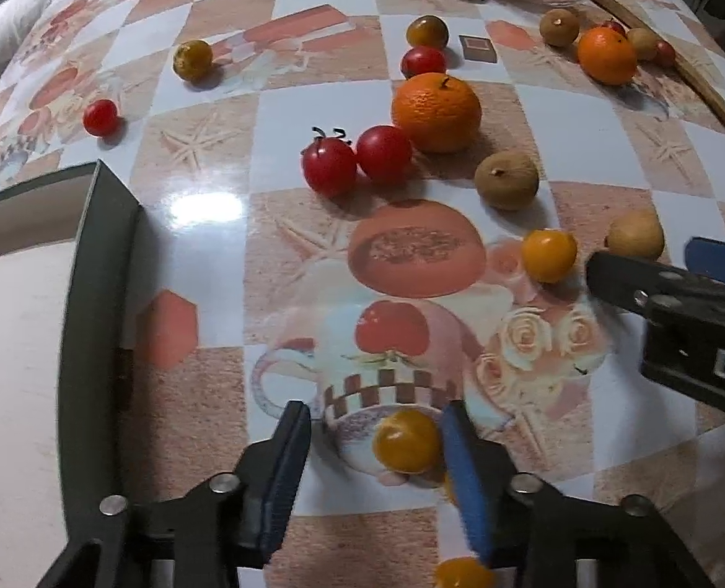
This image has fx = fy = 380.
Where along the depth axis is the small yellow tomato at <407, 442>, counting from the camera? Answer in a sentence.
The depth is 11.4 centimeters.

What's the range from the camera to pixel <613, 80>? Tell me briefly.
16.5 centimeters, roughly.

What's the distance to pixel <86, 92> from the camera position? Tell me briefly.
18.4 centimeters, roughly.

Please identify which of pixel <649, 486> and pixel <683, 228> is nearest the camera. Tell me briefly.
Going with pixel <649, 486>.

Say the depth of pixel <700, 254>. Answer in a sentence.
The depth is 13.0 centimeters.

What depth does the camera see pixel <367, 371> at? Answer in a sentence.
That's 13.4 centimeters.

